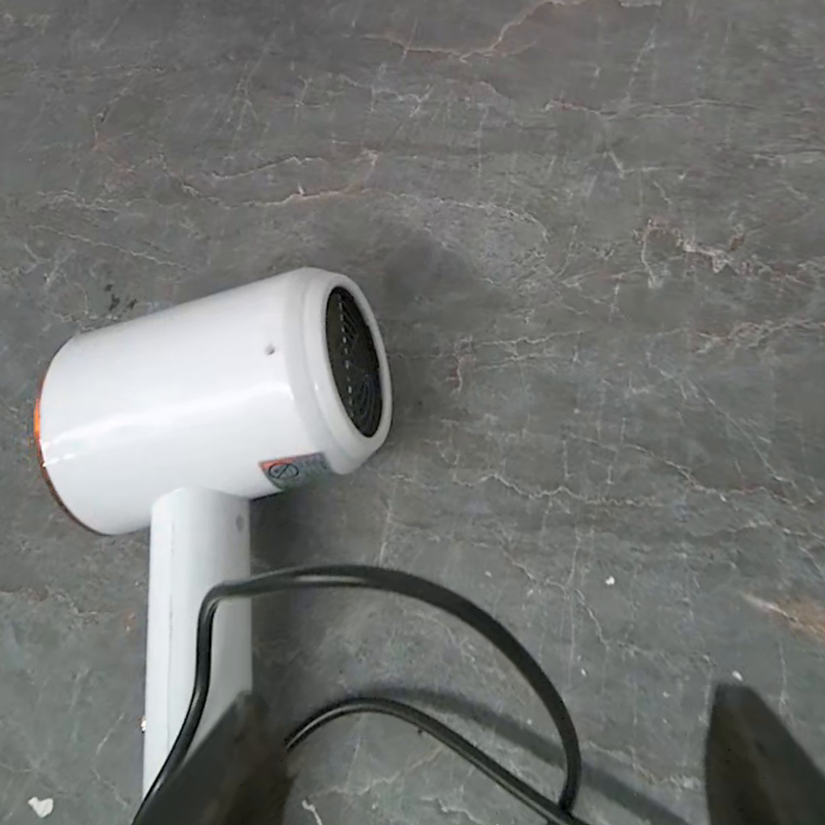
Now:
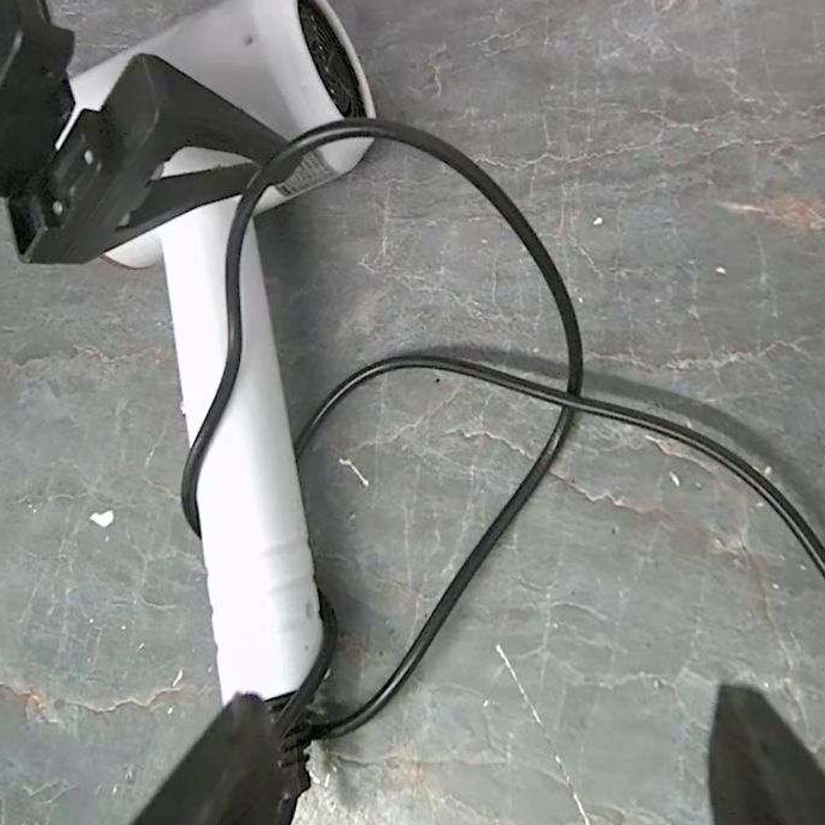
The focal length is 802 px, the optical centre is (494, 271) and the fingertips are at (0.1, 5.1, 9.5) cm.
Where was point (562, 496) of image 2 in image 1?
out of view
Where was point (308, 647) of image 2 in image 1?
out of view
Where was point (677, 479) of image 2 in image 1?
out of view
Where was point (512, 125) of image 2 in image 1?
[531, 445]
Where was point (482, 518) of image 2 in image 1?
out of view
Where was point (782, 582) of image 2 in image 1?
out of view
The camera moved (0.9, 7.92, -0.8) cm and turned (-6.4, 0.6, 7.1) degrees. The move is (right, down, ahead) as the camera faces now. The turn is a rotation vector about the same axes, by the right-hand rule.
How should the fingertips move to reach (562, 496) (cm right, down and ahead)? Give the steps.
In image 1: out of view, so can't triangulate
Depth by eye ≈ 26.5 cm
Right of the camera ≈ 2.3 cm
Down from the camera ≈ 6.9 cm
Offset = (right, down, depth) - fingertips = (2.3, 6.9, 26.5) - (0.1, 5.1, 9.5) = (2.2, 1.8, 17.0) cm
If I closed now, would that point be between the fingertips? no
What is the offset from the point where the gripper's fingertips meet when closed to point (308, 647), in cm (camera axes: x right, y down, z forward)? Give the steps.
In image 1: out of view, so can't triangulate
Depth by eye ≈ 27.2 cm
Right of the camera ≈ -6.3 cm
Down from the camera ≈ 11.9 cm
Offset = (right, down, depth) - fingertips = (-6.3, 11.9, 27.2) - (0.1, 5.1, 9.5) = (-6.4, 6.8, 17.7) cm
If I closed now, would that point be between the fingertips? no
